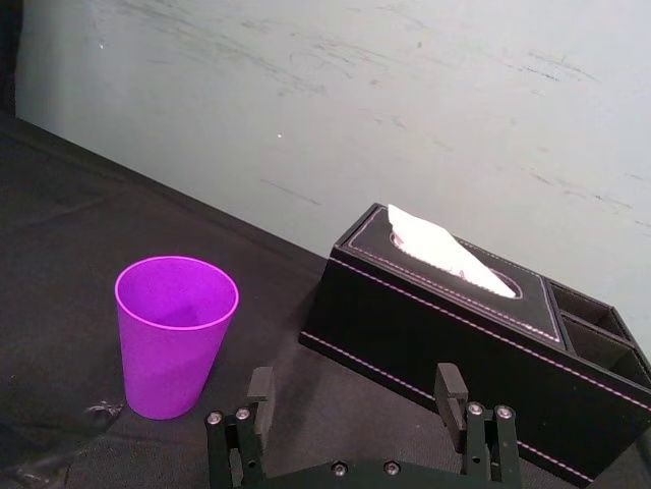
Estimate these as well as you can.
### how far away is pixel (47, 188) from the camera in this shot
16.1in

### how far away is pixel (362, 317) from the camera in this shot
11.8in

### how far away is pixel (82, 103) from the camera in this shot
32.1in

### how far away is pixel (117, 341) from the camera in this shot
10.8in

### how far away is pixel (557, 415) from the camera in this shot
10.8in

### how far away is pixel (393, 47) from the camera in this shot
23.3in

